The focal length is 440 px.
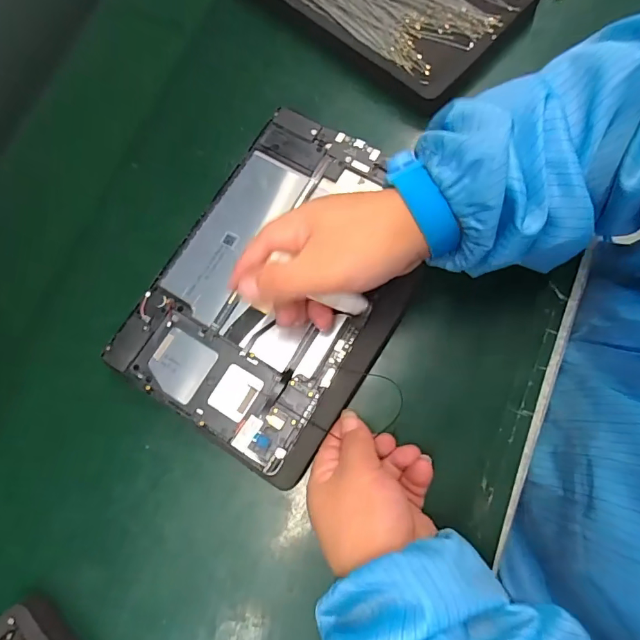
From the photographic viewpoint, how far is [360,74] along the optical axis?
37.3 centimetres

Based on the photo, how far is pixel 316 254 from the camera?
238 millimetres

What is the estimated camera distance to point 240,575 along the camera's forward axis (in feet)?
0.98

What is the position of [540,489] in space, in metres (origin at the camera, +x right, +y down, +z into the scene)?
(0.149, 0.115, 0.299)

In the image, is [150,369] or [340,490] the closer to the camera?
[340,490]

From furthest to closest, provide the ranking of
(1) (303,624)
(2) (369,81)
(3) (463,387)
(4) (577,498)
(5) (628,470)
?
(2) (369,81), (3) (463,387), (1) (303,624), (4) (577,498), (5) (628,470)

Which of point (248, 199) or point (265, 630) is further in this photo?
point (248, 199)

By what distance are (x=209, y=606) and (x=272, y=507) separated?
7.5cm

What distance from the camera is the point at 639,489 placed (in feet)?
0.69

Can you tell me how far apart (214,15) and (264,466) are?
0.43 m

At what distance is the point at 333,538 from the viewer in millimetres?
240

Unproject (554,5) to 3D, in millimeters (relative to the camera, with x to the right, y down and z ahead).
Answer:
(196, -264, 370)

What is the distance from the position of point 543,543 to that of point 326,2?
0.46 meters

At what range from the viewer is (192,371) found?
31.1cm

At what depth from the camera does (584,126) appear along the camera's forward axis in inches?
8.64

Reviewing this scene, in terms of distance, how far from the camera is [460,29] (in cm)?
37.2

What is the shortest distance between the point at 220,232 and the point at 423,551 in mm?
251

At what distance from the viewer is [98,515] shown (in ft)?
1.04

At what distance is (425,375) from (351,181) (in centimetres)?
16.0

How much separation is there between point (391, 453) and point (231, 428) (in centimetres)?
10.8

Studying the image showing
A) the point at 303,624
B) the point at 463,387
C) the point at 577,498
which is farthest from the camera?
the point at 463,387

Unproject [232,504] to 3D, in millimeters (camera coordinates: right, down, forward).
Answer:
(-62, 130, 311)

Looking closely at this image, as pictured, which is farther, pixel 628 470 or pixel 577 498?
pixel 577 498
